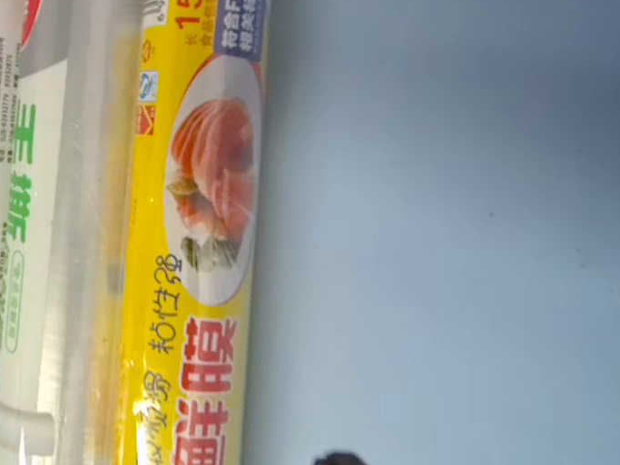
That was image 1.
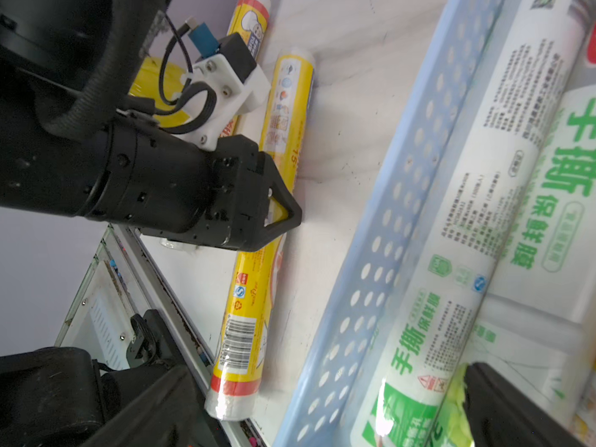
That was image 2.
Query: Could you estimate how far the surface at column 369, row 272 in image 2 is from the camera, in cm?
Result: 15.4
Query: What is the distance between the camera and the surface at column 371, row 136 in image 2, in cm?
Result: 24.4
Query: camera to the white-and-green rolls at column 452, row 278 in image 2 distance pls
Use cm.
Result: 14.2
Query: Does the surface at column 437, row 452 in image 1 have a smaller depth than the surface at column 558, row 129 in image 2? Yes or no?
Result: no
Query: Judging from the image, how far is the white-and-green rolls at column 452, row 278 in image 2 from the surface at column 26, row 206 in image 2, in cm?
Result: 20.4
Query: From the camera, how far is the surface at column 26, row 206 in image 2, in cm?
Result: 14.0
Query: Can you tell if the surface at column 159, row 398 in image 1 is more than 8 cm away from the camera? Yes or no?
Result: yes
